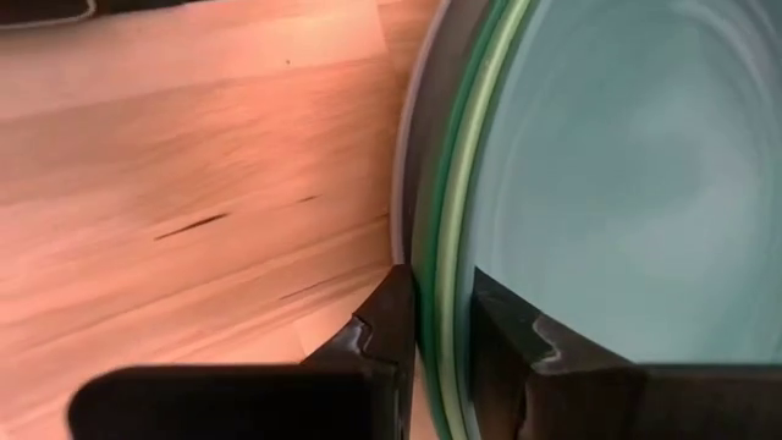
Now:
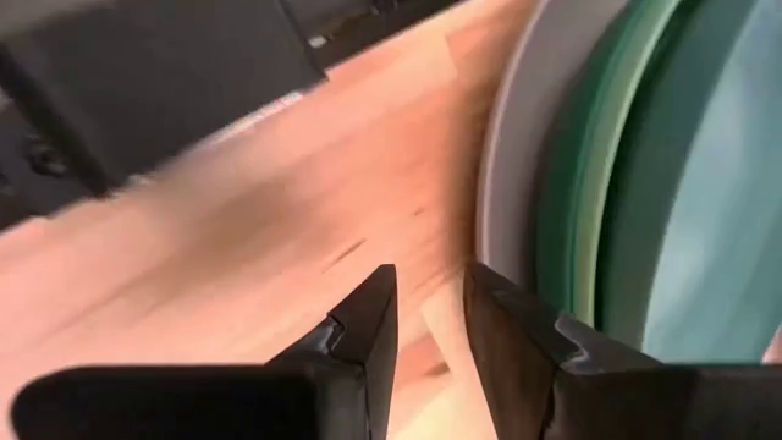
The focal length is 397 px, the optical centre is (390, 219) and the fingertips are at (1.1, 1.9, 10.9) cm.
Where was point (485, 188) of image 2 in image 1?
[395, 184]
